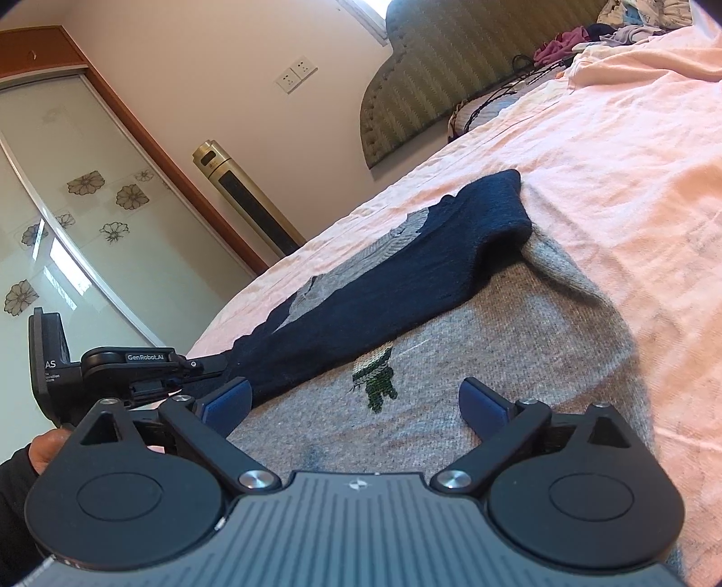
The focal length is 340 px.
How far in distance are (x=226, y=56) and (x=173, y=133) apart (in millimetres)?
459

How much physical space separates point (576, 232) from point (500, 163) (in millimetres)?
194

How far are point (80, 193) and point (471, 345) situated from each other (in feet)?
4.710

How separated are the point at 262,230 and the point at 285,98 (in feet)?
1.909

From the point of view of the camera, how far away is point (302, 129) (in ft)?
4.151

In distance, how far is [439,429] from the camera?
0.135m

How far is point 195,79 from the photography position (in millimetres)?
1162

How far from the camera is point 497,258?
187 millimetres

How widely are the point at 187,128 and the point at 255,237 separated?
657 millimetres

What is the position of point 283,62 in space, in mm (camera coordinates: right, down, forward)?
(-310, -1006, 1121)

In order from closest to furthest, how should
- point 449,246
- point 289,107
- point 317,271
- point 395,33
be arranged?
point 449,246
point 317,271
point 395,33
point 289,107

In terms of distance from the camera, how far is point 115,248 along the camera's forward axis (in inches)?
39.10

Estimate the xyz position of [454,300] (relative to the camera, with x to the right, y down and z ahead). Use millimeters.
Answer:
(58, -1, 196)

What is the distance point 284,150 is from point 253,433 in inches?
52.48

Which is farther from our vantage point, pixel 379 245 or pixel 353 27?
pixel 353 27

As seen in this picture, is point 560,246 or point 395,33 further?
point 395,33

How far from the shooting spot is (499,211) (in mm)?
193

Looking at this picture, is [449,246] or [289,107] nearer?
[449,246]

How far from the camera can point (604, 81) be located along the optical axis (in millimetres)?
271

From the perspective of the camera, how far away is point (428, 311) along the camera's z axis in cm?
20.6

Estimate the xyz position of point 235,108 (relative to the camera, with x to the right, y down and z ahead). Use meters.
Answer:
(-0.541, -0.857, 1.237)

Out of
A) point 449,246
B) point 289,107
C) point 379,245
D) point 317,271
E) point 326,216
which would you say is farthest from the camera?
point 326,216

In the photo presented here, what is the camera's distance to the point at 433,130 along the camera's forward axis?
1.202 m
